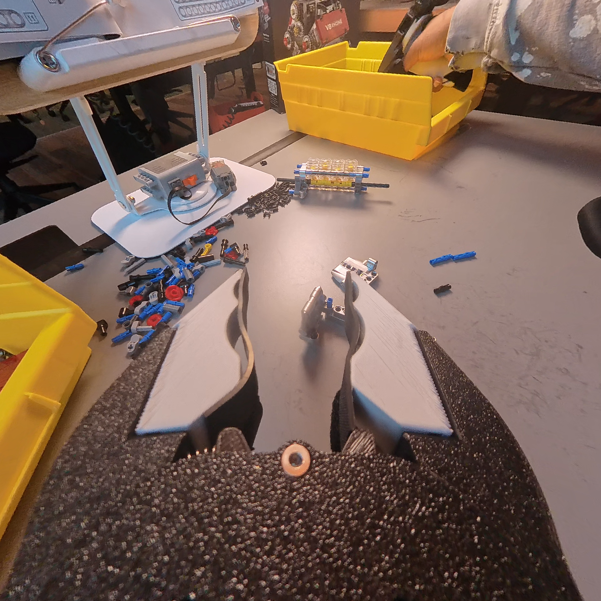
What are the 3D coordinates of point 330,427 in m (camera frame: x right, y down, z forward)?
(0.020, 0.086, 0.170)

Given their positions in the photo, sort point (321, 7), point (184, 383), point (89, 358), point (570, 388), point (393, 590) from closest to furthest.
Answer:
point (393, 590), point (184, 383), point (570, 388), point (89, 358), point (321, 7)

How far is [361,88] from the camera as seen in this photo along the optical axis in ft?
1.203

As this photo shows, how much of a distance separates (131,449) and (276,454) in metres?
0.033

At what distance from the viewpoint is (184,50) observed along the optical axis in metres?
0.238

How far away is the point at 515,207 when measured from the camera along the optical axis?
0.308 metres

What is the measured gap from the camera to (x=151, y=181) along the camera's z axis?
321mm

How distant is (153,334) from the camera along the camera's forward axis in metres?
0.220

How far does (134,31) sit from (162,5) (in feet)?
0.138

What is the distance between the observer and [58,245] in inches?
12.43

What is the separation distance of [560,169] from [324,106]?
362 millimetres

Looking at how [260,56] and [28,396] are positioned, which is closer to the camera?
[28,396]

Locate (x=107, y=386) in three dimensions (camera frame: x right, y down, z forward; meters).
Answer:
(-0.151, 0.067, 0.197)

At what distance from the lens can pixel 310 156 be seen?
432 millimetres

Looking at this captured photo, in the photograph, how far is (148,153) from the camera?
149.5cm

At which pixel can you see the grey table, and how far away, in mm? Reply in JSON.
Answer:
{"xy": [455, 325], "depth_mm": 213}

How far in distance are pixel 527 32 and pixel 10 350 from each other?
624mm

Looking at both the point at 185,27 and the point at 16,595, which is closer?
the point at 16,595

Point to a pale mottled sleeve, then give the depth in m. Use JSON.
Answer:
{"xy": [527, 42], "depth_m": 0.305}
